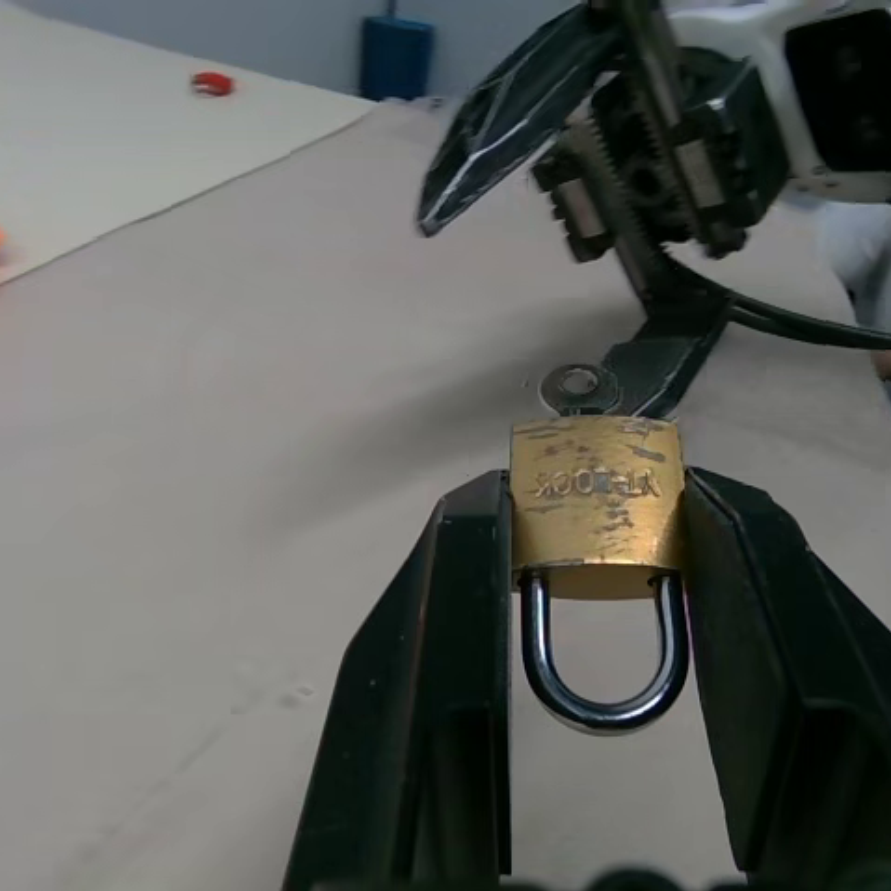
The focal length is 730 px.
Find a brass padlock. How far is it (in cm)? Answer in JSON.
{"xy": [596, 478], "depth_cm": 9.3}
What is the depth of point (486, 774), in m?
0.062
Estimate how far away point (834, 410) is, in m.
0.338
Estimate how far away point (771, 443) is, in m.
0.303
